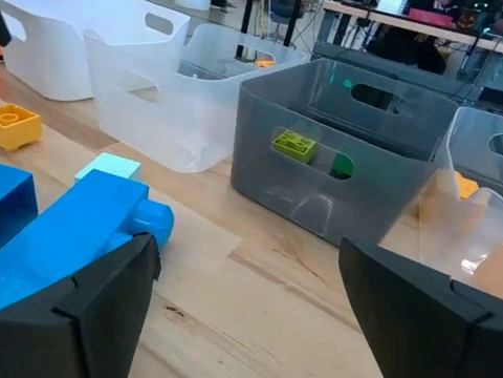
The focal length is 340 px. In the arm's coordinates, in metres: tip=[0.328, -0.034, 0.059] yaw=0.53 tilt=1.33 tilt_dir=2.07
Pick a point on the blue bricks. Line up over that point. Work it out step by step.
Blue bricks: pixel (39, 247)
Where the gripper would land: (214, 377)
Offset right in the image ≈ -0.087 m
Offset up in the image ≈ 0.034 m
Image right, in the arm's axes = (cos(yaw), sin(yaw)) = (cos(0.53), sin(0.53)) = (0.863, 0.506)
Image up, in the arm's axes = (-sin(yaw), cos(yaw)) = (-0.506, 0.863)
Move = offset right × image right + offset up × image up = -0.087 × (0.863, 0.506) + 0.034 × (-0.506, 0.863) = (-0.092, -0.015) m
Goal = tip + move = (0.328, -0.034) + (-0.092, -0.015) = (0.236, -0.049) m
Length of the move = √((-0.092)² + (-0.015)²) = 0.093 m
Lined up before moving (within 0.02 m)? 0.093 ≥ 0.02, so no
